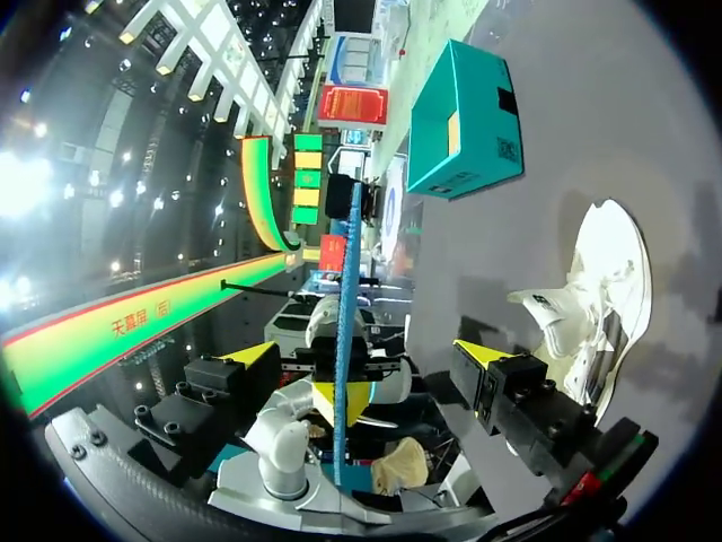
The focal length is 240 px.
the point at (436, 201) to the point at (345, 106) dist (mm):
7426
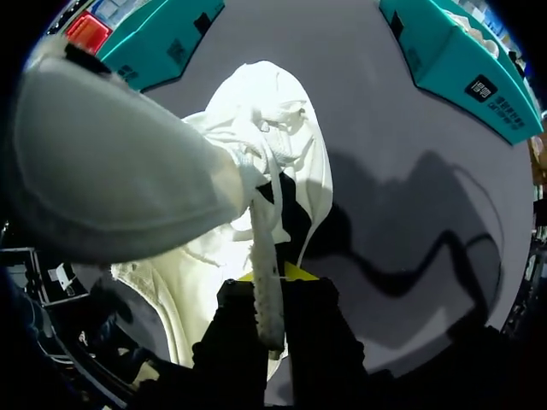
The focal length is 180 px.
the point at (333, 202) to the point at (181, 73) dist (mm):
344
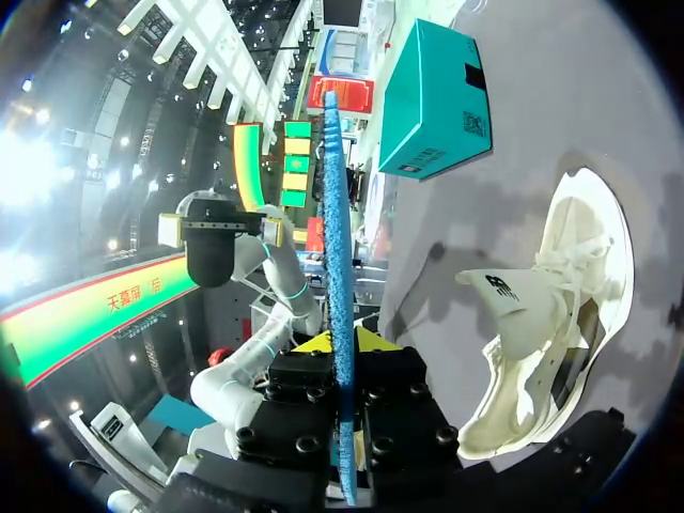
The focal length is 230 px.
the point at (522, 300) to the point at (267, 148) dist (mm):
8435
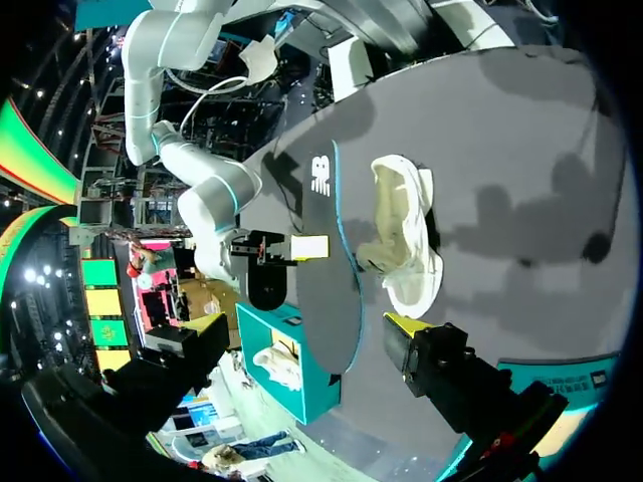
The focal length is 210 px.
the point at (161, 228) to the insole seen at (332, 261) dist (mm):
2317
